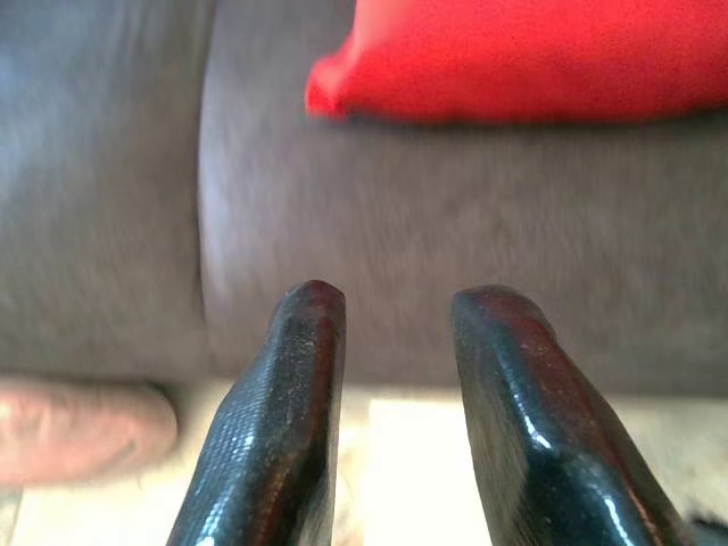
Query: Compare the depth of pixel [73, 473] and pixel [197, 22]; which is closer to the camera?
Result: pixel [197, 22]
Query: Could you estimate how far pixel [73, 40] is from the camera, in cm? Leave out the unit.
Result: 41.9
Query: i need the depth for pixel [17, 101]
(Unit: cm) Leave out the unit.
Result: 41.2
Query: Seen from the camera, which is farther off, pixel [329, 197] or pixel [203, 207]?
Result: pixel [203, 207]
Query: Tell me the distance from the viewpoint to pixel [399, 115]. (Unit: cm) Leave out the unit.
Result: 26.4
